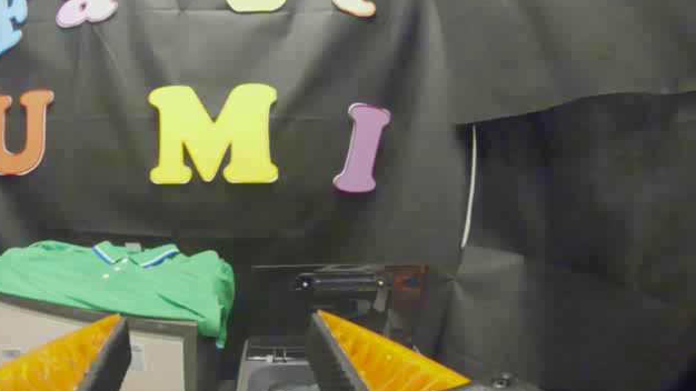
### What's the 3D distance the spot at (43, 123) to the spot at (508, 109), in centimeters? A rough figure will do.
134 centimeters

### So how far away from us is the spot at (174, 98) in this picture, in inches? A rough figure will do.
35 inches

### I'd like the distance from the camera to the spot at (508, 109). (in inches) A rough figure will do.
33 inches

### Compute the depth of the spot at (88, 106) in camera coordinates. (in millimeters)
810 millimeters

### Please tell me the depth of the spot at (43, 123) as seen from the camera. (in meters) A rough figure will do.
0.77 meters

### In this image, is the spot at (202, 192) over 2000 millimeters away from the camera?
nope

